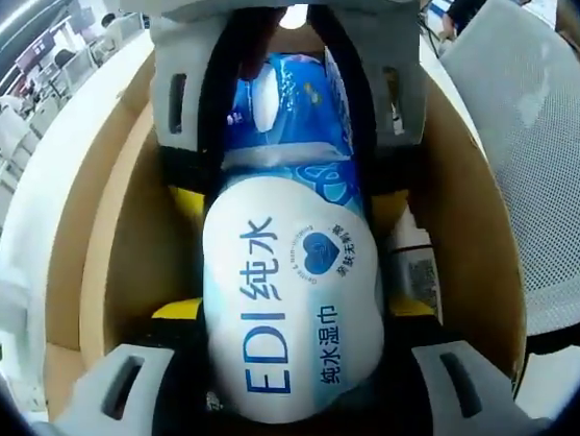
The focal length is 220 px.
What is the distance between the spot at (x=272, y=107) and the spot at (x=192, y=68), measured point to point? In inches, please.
approx 2.9 inches

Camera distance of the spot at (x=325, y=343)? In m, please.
Depth: 0.073 metres.

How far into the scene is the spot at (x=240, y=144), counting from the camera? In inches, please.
4.7 inches, roughly.

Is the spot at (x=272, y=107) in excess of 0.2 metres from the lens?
No.

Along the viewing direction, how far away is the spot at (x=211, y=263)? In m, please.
Looks like 0.092 metres.

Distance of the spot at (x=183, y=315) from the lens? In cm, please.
I'd say 8.3 centimetres.

